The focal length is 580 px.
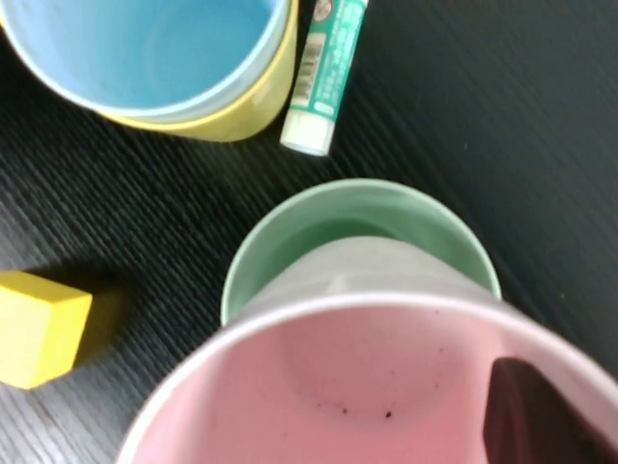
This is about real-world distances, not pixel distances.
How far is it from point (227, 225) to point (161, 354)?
0.063 m

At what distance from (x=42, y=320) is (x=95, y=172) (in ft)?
0.220

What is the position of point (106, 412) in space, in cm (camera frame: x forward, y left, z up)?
(25.6, 8.5, -7.6)

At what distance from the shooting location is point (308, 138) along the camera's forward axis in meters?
0.227

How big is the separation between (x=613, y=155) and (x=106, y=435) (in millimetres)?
244

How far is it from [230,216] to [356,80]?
0.079m

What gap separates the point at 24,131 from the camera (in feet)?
0.852

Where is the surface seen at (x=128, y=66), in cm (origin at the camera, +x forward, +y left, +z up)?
(20.6, 6.1, 6.1)

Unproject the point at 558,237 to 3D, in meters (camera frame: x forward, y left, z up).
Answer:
(0.241, -0.105, 0.001)

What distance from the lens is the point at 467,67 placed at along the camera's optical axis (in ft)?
0.798

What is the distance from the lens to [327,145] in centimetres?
23.4

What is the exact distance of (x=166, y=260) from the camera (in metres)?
0.254

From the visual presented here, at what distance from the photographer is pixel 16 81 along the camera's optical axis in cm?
26.0

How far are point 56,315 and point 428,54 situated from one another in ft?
0.608

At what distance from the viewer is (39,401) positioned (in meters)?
0.258

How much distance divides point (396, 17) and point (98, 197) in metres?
0.149

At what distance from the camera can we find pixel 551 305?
241mm

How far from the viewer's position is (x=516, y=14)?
24.1cm
